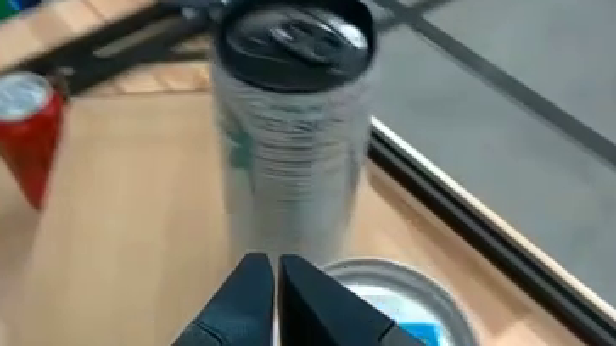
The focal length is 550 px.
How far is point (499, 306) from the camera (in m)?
0.425
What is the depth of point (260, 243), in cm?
22.6
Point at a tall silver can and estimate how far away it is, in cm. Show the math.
Position in the image: (294, 38)
Opposite edges: (218, 117), (369, 128)
Size in pixels = √((369 − 218)² + (128 − 117)²) = 151 px
Actual size ≈ 4.9 cm
Distance from the camera = focal length × actual size ÷ size in pixels = 550 × 4.9 ÷ 151 = 17.8 cm
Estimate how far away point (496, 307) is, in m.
0.426
